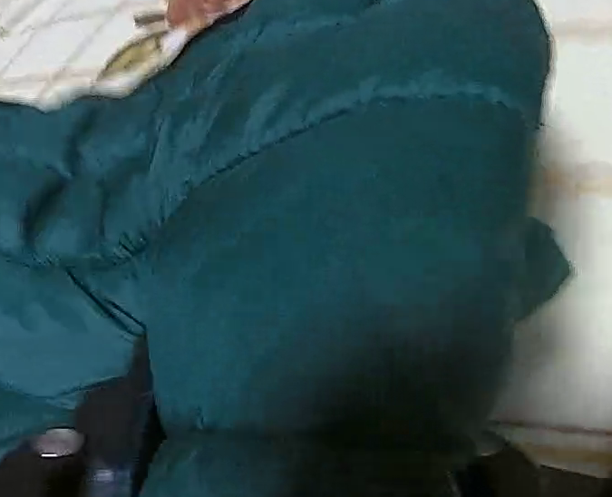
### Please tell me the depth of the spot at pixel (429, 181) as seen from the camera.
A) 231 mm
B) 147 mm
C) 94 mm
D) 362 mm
C

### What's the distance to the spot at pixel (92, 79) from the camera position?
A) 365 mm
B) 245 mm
A

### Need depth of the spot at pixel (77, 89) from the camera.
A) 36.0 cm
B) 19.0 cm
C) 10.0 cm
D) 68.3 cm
A

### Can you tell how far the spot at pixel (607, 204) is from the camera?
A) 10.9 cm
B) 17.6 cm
B

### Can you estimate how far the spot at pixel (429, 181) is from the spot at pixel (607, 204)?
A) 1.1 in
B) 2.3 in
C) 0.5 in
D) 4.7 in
D

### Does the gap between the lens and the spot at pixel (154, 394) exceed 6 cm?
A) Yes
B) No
A

